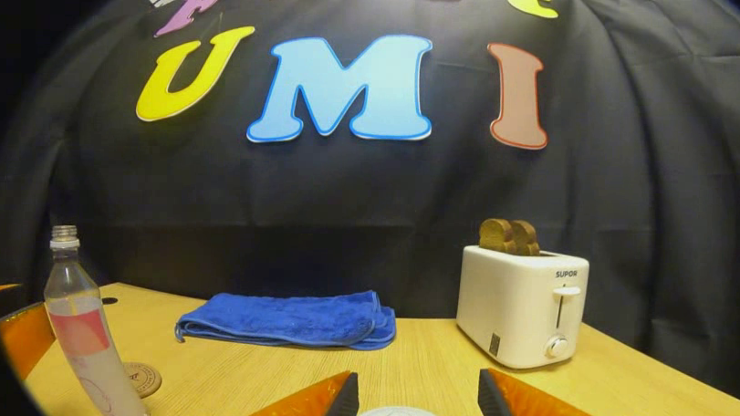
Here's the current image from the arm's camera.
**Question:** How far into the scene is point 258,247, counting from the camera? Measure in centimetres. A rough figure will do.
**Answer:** 53 cm, roughly.

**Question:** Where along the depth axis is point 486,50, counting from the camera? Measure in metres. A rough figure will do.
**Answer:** Approximately 0.56 m.

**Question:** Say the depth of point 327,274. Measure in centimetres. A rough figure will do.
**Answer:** It's 53 cm away.

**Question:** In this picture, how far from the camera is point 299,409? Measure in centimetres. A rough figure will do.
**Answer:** The camera is 9 cm from point 299,409.

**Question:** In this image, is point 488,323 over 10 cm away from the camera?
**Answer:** yes

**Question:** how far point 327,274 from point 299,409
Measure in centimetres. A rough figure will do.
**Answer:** Looks like 44 cm.

